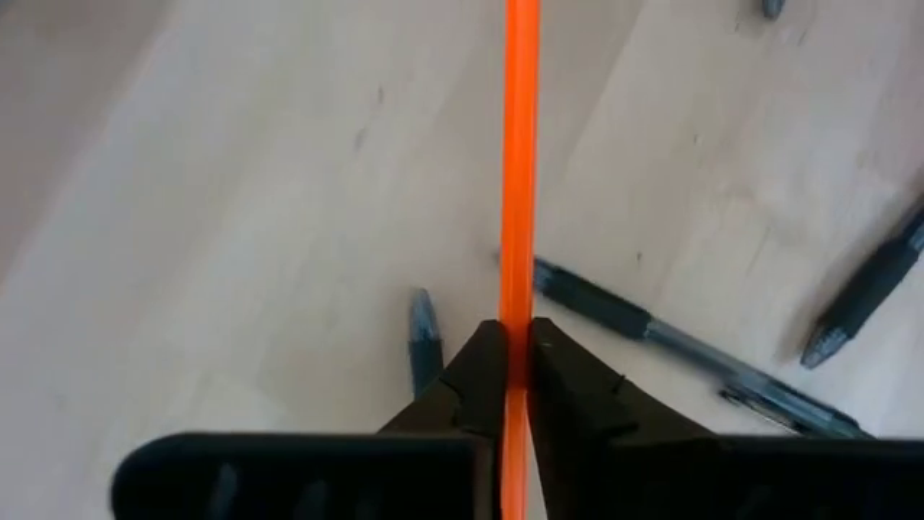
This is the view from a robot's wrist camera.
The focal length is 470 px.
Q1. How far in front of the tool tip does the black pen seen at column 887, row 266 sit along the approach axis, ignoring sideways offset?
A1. 5.4 cm ahead.

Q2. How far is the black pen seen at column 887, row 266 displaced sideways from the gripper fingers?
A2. Close to 13.5 cm right.

